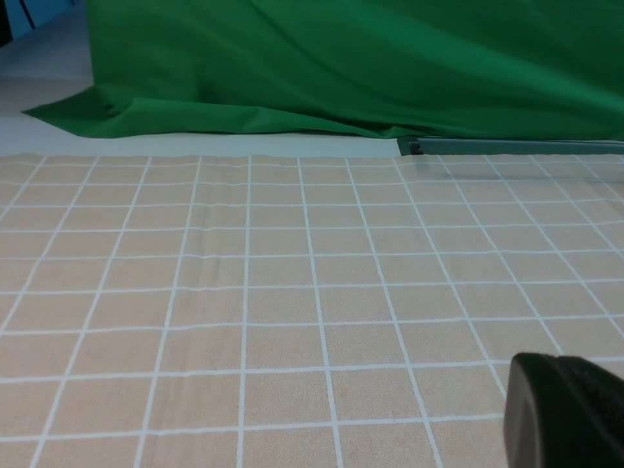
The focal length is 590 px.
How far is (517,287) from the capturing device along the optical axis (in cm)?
40.8

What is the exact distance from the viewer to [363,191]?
1.738 feet

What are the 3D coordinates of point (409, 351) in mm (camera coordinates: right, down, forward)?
(59, 71, 350)

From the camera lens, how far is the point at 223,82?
2.084 feet

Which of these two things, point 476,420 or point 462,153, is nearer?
point 476,420

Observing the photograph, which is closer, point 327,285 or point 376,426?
point 376,426

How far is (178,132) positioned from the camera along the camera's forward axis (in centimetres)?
62.8

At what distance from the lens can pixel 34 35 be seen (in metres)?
0.951

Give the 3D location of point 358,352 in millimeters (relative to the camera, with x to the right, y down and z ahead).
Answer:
(28, 71, 348)

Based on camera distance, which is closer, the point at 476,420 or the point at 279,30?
the point at 476,420

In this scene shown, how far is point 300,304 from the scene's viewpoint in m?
0.386

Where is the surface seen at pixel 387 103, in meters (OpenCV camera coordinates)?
(0.082, -0.142, 0.637)

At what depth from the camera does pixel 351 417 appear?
306mm

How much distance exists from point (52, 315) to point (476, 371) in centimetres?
25.9

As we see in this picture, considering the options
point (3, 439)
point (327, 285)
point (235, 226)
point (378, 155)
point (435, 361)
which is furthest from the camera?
point (378, 155)

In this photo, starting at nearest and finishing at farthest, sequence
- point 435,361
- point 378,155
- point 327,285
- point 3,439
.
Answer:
point 3,439
point 435,361
point 327,285
point 378,155

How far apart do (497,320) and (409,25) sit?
354mm

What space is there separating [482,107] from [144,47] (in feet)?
1.189

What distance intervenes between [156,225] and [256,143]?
0.184 metres

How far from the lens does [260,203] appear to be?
0.504 meters

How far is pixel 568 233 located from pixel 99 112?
0.481 m

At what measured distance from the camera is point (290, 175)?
55.4 cm

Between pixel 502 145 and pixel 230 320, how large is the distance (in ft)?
1.301
